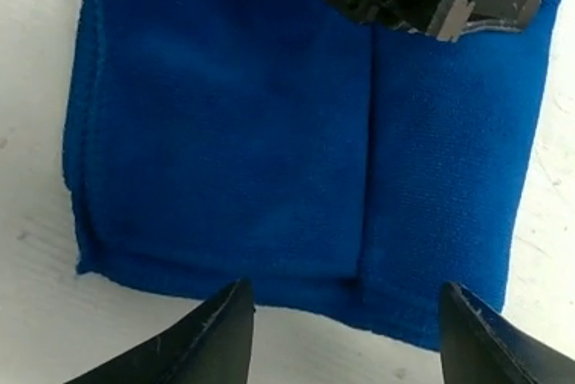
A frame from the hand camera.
To grasp the blue towel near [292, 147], the jaws have to slide left.
Counting only the direction the gripper points, the blue towel is ahead of the jaw tips by 65 millimeters.
